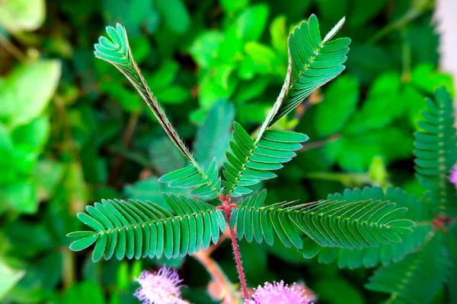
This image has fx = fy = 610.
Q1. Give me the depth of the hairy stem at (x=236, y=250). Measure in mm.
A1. 179

